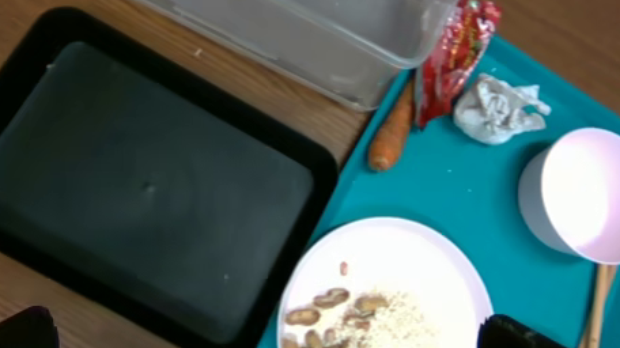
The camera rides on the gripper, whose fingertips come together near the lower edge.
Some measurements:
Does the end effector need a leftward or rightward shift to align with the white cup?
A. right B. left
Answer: A.
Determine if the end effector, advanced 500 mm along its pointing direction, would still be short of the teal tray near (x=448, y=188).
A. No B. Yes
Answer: A.
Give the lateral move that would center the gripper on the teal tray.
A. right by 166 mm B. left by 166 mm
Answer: A.
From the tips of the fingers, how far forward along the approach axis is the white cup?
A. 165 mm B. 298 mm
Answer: B.
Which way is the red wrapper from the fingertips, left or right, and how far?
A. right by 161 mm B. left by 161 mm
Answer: A.
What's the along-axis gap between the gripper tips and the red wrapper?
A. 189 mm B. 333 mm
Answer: B.
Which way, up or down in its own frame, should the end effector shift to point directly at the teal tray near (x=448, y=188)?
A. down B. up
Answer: A.
